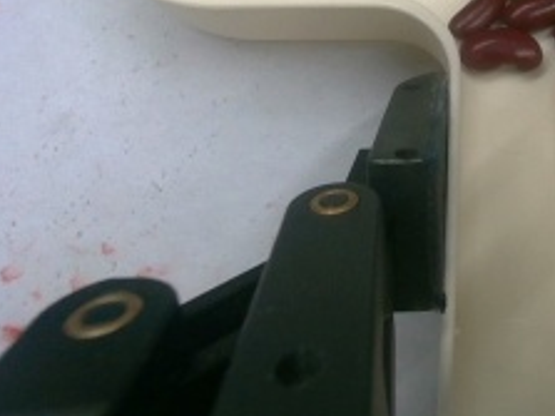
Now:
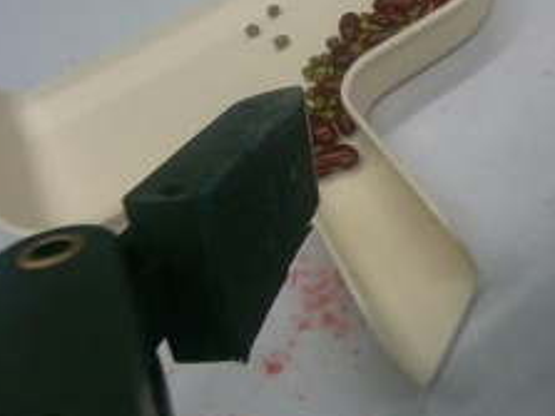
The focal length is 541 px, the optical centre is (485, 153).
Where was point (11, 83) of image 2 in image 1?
out of view
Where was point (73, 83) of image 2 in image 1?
out of view
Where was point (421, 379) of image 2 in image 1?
out of view
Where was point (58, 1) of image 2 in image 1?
out of view
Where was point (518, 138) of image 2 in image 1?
hidden
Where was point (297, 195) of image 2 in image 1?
on the gripper
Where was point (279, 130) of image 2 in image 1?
on the gripper
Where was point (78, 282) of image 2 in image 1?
on the gripper
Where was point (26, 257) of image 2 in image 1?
on the gripper
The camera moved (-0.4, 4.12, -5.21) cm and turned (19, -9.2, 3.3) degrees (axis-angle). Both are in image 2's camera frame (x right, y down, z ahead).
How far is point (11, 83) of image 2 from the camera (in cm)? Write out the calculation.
Same point in image 1: out of view, so can't triangulate
Depth ≈ 21.4 cm
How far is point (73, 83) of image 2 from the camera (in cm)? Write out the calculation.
Same point in image 1: out of view, so can't triangulate
Depth ≈ 20.6 cm
